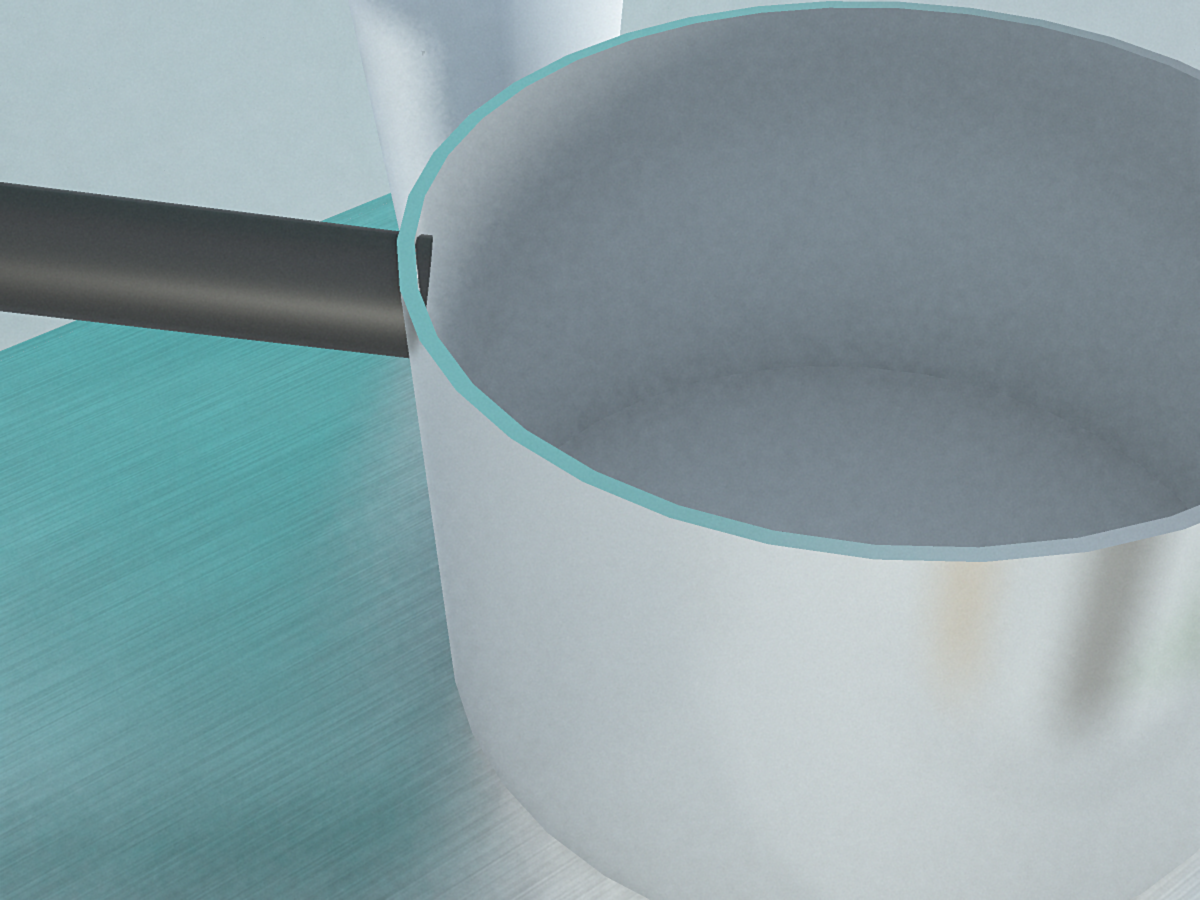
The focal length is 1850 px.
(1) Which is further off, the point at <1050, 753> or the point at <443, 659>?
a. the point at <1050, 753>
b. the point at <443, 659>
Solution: b
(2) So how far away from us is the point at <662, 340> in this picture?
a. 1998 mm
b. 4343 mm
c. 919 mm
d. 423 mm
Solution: d
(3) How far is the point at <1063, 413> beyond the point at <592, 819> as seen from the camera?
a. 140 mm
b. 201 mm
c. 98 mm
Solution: c
